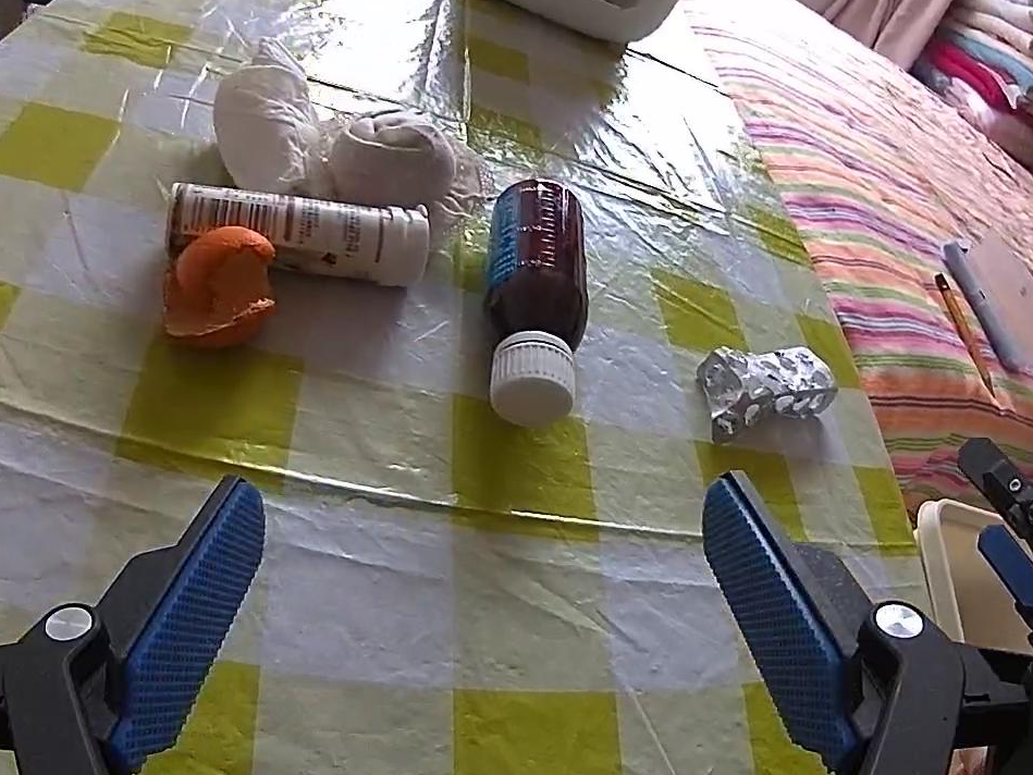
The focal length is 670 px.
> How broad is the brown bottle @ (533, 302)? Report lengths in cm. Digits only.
4.1
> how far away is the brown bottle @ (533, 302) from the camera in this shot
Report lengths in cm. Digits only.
25.5
